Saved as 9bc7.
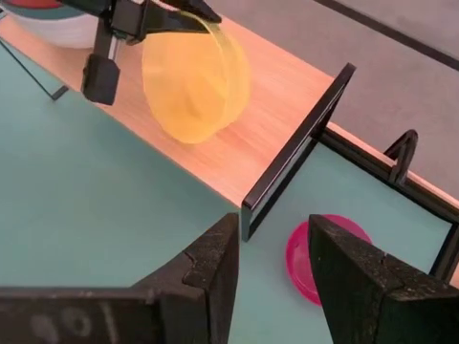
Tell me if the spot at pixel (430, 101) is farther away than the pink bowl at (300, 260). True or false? true
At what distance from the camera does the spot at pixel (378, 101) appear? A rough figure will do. 59 in
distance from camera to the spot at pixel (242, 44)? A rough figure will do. 15 in
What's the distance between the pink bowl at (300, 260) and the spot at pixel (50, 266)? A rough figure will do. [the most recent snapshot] 14 in
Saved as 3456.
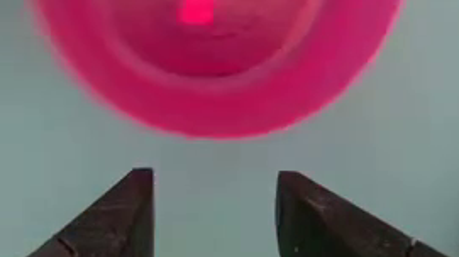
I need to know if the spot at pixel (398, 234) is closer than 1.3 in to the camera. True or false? false
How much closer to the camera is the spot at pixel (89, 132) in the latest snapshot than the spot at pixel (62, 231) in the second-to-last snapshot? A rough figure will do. 9 in
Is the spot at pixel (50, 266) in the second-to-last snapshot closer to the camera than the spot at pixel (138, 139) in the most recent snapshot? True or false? false
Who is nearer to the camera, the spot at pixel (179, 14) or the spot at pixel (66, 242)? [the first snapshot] the spot at pixel (179, 14)
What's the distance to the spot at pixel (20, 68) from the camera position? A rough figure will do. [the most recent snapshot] 9 in
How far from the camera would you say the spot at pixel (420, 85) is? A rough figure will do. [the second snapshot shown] 9 in
